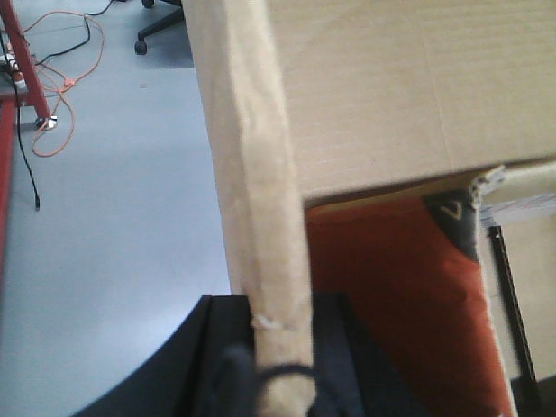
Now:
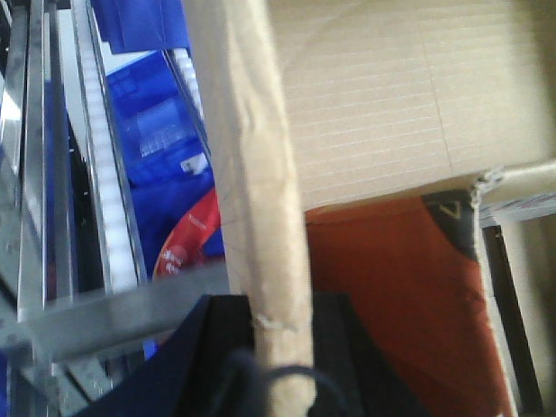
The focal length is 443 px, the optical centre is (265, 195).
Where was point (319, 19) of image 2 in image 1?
[318, 21]
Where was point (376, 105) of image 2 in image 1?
[374, 107]
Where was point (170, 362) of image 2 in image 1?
on the gripper
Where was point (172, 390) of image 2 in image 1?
on the gripper
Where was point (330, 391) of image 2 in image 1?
on the gripper
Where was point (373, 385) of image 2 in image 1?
on the gripper
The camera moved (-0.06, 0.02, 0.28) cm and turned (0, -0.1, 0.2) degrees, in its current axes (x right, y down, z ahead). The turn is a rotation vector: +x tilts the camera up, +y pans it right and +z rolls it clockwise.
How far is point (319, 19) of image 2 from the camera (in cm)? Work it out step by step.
Same point in image 1: (318, 21)
Lens distortion: small
Corrected for the turn = (318, 21) rotated by (0, 0.1, -0.2) degrees = (318, 21)
Disparity in y = 21 - 19 = 2 px, too small to triangulate
Estimated depth ≈ 27.4 cm
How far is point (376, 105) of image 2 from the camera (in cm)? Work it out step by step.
Same point in image 1: (374, 107)
Lens distortion: small
Corrected for the turn = (374, 107) rotated by (0, 0.1, -0.2) degrees = (375, 107)
Disparity in y = 107 - 105 = 2 px, too small to triangulate
Estimated depth ≈ 27.7 cm
